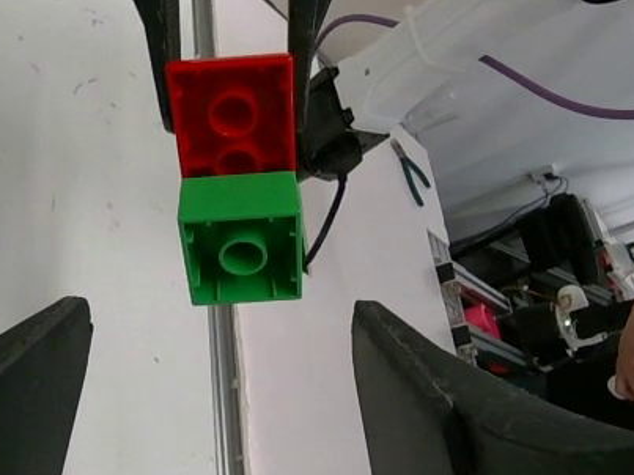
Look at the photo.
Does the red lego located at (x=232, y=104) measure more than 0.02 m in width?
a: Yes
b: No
a
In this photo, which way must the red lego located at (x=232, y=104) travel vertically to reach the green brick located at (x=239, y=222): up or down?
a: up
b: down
b
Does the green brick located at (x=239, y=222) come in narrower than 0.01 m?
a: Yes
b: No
b
